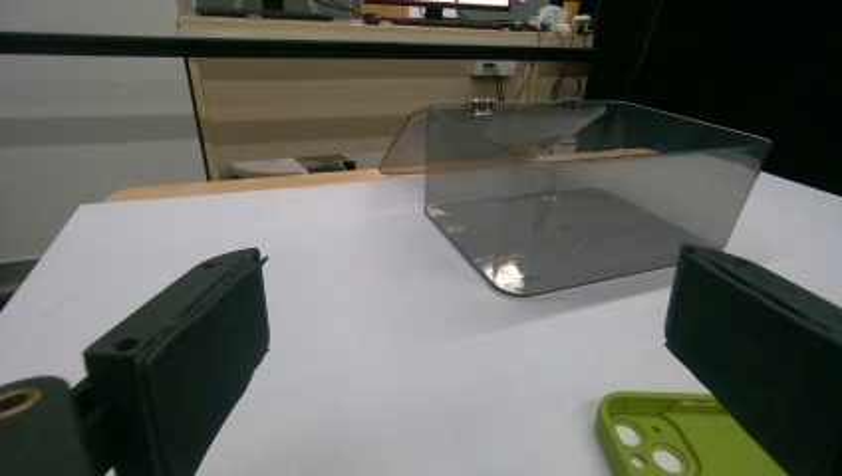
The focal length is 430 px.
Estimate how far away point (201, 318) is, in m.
0.068
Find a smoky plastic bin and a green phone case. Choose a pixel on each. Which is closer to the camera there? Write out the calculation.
Smoky plastic bin: pixel (574, 189), depth ≈ 26.7 cm
Green phone case: pixel (670, 433), depth ≈ 20.2 cm
Comparison: 20.2 < 26.7
Closer: green phone case
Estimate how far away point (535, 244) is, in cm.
27.7
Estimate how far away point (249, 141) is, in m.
1.404
